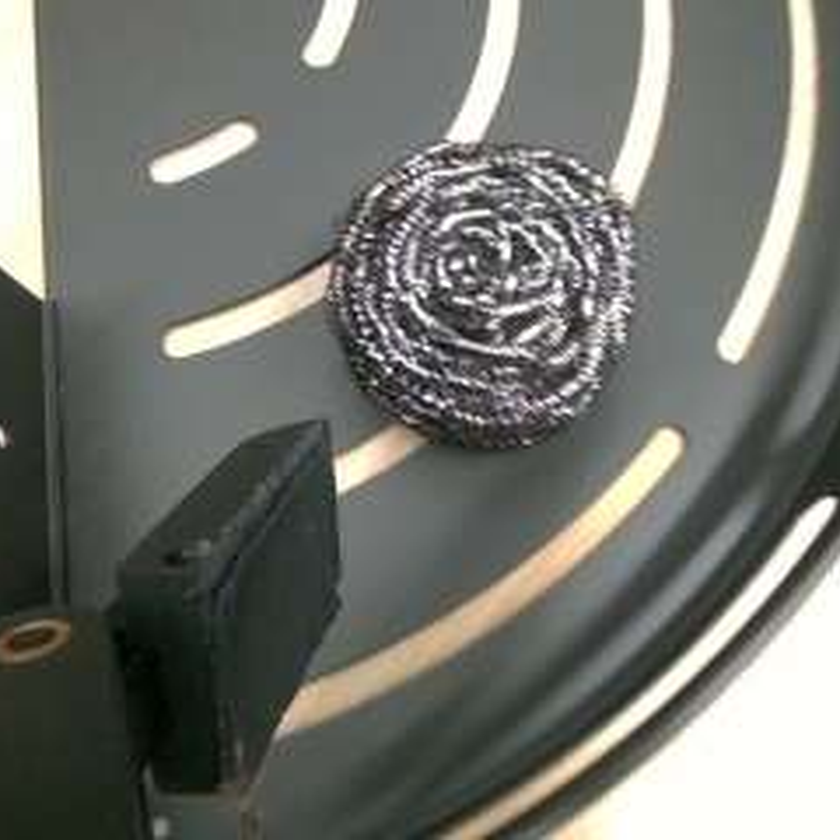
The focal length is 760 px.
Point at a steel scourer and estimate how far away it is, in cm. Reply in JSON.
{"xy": [484, 295], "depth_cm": 13.0}
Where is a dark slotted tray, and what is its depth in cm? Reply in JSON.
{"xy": [820, 159], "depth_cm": 19.4}
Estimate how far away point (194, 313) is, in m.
0.165
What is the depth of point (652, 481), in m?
0.170
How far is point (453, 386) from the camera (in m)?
0.132
